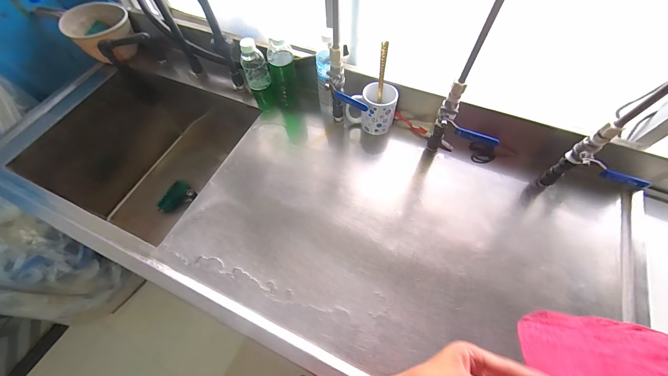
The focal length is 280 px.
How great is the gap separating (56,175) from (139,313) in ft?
2.537

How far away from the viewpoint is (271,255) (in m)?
0.582

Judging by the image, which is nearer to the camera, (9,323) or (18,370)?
(18,370)

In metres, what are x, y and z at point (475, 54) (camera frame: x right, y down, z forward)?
(0.232, -0.219, 0.463)

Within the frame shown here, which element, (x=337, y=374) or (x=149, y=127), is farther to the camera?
(x=149, y=127)

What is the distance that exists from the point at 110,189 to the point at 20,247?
27.7 centimetres

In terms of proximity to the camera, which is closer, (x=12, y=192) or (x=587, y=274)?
(x=587, y=274)

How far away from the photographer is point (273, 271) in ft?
1.856

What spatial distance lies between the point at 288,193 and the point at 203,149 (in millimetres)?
686

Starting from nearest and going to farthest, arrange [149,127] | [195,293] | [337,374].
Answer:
[337,374], [195,293], [149,127]

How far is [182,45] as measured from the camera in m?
0.773

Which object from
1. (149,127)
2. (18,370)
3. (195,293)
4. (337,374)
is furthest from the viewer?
(18,370)

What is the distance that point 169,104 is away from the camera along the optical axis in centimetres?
103.5

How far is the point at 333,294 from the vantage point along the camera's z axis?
0.535m

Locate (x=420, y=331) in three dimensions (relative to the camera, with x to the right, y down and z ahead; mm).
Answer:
(154, 256, 501)

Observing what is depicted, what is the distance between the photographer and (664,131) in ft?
1.739

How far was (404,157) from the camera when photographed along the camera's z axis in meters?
0.757

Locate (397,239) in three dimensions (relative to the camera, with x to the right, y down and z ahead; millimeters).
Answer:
(132, 106, 581)

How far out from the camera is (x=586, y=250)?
566 mm

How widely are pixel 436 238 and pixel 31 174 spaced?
44.81 inches

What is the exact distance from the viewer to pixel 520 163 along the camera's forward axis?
2.424 feet

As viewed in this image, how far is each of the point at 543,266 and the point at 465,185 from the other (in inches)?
8.30

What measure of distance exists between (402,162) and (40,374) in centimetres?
169.7
